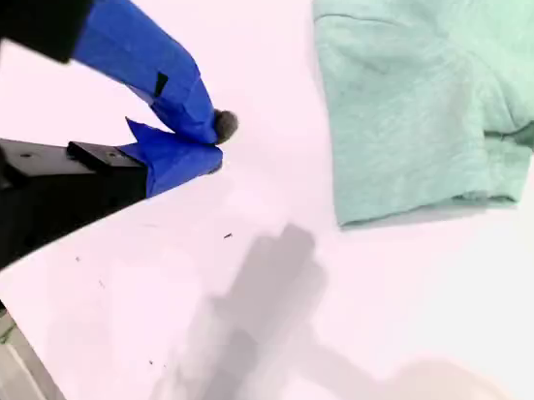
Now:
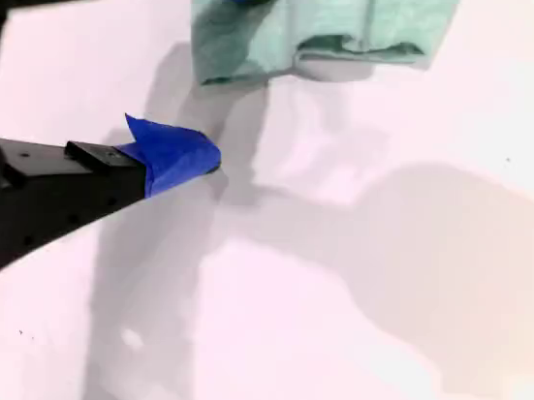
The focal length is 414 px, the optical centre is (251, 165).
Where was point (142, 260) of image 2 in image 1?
[270, 268]
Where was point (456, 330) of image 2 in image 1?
out of view
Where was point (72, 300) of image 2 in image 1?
[200, 313]
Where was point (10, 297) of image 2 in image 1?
[132, 321]
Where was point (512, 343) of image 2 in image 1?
out of view
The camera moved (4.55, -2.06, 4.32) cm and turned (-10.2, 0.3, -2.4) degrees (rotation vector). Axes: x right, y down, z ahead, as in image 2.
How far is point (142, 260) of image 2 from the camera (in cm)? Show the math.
In image 1: (270, 268)
Lens distortion: too large to triangulate
Depth ≈ 15.2 cm
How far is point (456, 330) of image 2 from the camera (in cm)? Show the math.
In image 1: out of view, so can't triangulate
Depth ≈ 9.4 cm
